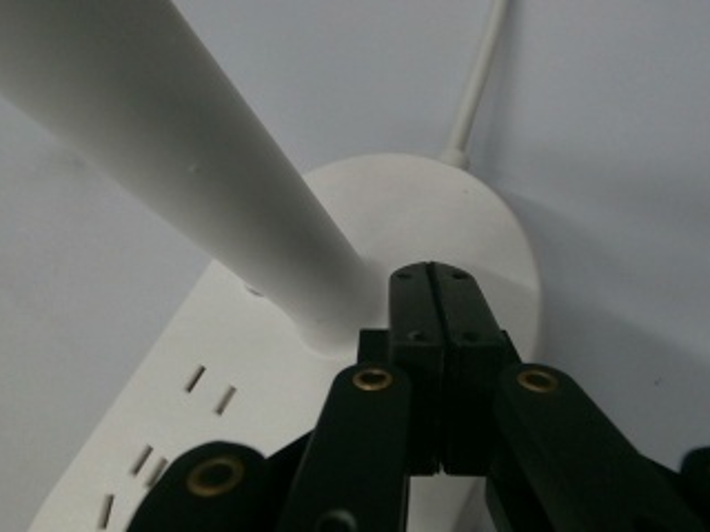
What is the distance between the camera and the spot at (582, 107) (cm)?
16.1
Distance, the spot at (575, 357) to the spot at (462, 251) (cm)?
4.4
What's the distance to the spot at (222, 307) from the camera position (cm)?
14.1
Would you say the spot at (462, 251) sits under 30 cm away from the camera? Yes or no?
Yes
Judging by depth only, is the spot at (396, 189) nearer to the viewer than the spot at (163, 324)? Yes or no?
Yes
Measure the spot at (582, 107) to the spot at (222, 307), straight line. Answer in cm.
13.5
